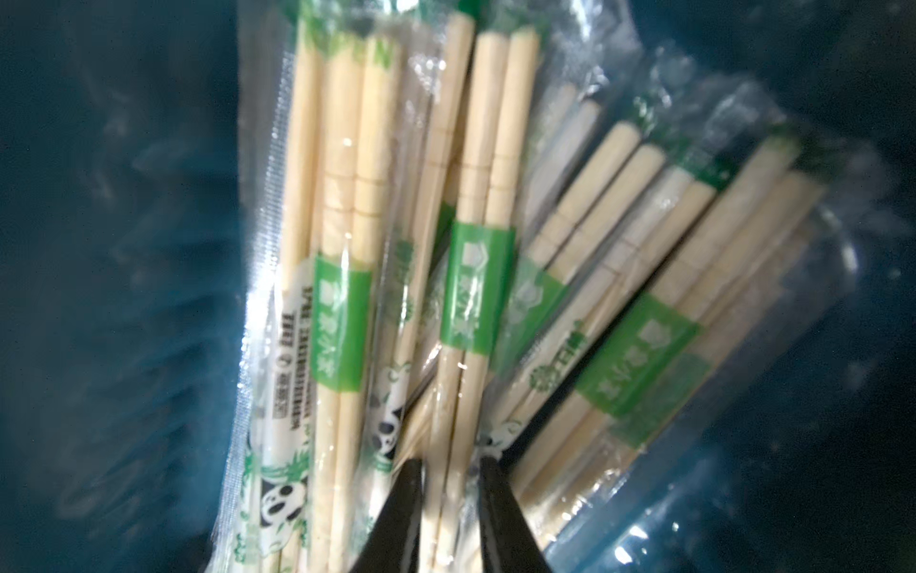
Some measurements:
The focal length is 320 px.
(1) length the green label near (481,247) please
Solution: 26 mm
